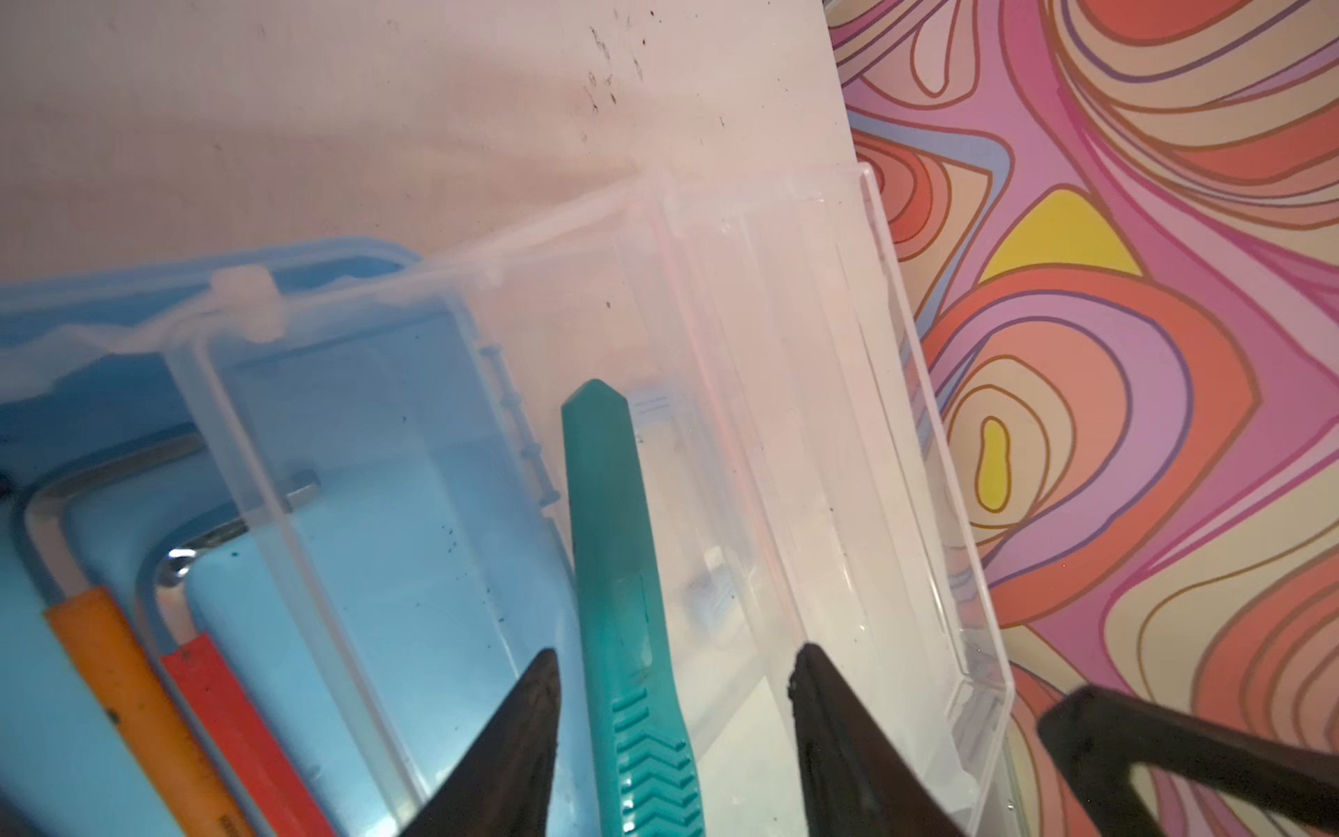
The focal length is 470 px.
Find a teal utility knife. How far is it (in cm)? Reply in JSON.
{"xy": [648, 794], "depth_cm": 13.3}
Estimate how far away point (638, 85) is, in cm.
29.1
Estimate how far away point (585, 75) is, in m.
0.265
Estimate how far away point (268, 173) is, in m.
0.167
